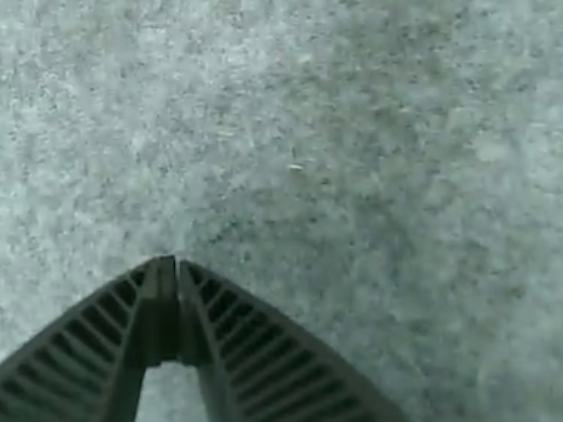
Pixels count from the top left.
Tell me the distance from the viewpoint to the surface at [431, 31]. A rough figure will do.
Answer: 7 in
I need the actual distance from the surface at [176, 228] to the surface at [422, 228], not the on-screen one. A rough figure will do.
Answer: 2 in
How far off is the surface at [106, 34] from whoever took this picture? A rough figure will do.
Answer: 7 in
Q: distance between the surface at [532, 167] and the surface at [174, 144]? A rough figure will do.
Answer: 3 in
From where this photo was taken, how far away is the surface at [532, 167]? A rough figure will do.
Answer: 6 in
